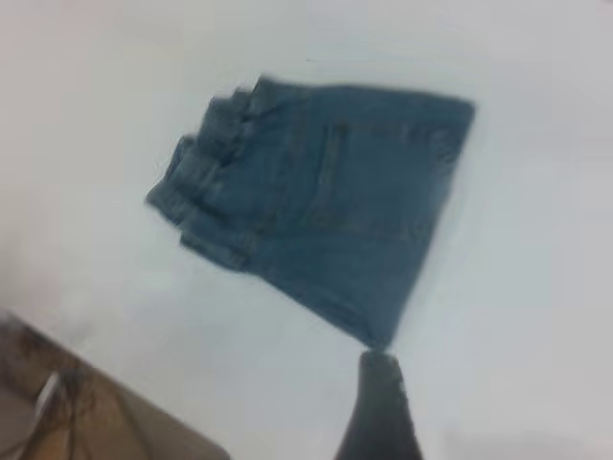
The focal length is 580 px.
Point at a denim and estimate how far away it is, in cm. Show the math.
Location: (311, 189)
Edge pixels: (193, 135), (433, 230)
Size in pixels = √((433 - 193)² + (230 - 135)²) = 258 px
Actual size ≈ 28.9 cm
Depth = focal length · actual size / size in pixels = 580 · 28.9 / 258 = 65.0 cm
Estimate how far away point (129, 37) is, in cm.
73.6
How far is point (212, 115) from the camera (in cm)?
66.0
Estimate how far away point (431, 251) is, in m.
0.575
